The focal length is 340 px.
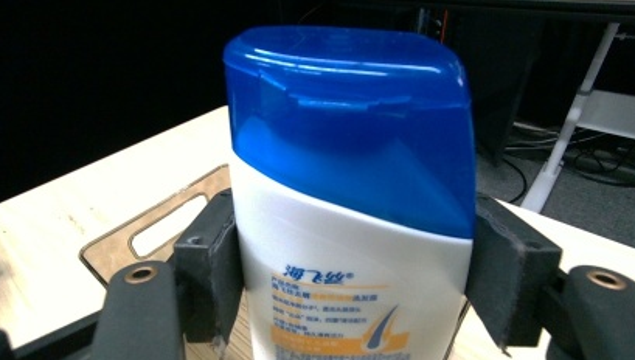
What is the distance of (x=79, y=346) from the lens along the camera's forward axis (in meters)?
0.061

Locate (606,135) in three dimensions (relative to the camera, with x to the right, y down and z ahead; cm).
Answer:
(124.8, -19.1, 145.5)

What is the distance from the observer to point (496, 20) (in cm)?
124.1

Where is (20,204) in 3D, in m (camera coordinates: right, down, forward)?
(-0.395, 0.032, 0.444)

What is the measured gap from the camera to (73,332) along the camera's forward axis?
0.060 meters

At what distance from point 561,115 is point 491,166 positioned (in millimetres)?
511

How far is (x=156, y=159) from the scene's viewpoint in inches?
20.18

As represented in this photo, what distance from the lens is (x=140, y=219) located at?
0.959ft

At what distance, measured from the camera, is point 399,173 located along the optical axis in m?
0.066

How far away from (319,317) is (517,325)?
43mm

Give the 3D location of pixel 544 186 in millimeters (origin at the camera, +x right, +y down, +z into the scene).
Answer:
(866, 27, 1285)

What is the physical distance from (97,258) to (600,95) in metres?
1.515

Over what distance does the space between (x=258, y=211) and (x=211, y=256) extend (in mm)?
13

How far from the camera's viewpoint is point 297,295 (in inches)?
2.94

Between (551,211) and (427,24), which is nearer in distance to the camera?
(551,211)

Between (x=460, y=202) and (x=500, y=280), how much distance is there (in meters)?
0.020

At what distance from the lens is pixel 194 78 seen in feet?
3.357

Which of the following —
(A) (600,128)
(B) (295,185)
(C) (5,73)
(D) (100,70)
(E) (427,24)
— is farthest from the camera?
(E) (427,24)

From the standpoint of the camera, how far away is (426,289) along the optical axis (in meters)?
0.077

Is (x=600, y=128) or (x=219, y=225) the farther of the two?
(x=600, y=128)

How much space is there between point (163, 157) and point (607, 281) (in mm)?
539

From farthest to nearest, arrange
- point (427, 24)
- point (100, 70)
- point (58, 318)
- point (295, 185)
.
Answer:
1. point (427, 24)
2. point (100, 70)
3. point (58, 318)
4. point (295, 185)

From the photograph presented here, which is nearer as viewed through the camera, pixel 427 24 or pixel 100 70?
pixel 100 70
